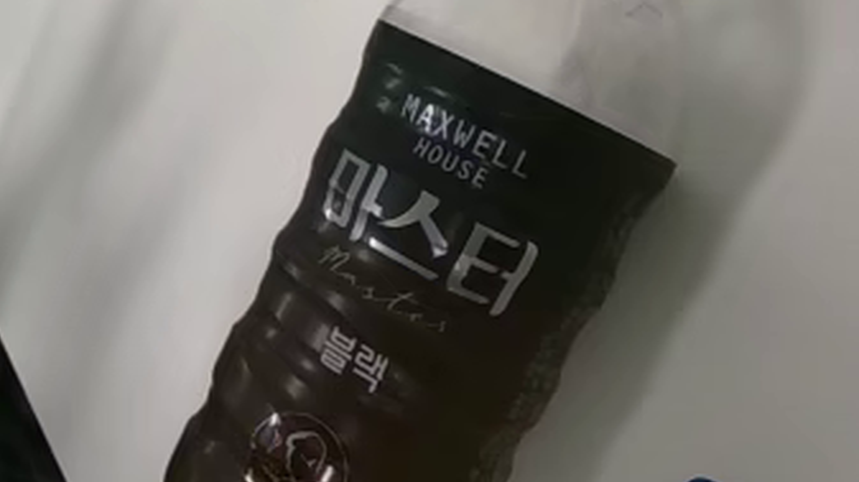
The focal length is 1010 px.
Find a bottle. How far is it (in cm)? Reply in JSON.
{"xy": [493, 159], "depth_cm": 18.4}
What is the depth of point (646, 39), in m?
0.188
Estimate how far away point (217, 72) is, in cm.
42.7
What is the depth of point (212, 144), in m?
0.411
